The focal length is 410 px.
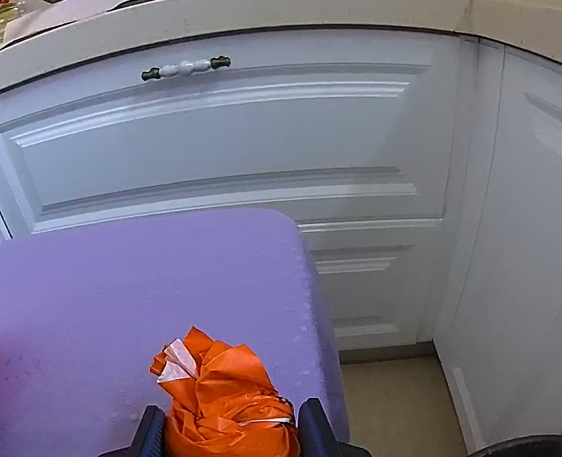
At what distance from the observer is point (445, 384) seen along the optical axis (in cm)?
83.4

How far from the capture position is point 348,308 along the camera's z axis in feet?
2.559

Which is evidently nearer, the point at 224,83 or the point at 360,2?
the point at 360,2

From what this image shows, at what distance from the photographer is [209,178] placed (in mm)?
619

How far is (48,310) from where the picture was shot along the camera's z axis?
0.731ft

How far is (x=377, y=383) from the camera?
2.820 ft

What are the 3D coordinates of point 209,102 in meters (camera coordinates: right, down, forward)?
(-0.095, -0.181, 0.557)

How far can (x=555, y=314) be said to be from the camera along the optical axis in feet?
1.322

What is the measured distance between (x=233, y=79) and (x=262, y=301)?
16.16 inches

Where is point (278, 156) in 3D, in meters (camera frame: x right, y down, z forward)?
(-0.002, -0.109, 0.609)

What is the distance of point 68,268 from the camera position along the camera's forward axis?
0.852 feet

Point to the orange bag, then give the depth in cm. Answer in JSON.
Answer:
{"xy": [229, 440], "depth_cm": 9.1}

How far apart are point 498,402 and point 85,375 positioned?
0.592m

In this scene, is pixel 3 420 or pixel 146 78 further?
pixel 146 78

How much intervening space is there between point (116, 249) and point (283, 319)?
0.141m

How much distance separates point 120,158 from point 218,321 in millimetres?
462

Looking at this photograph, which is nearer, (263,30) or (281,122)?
(263,30)

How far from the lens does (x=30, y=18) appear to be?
0.597 m
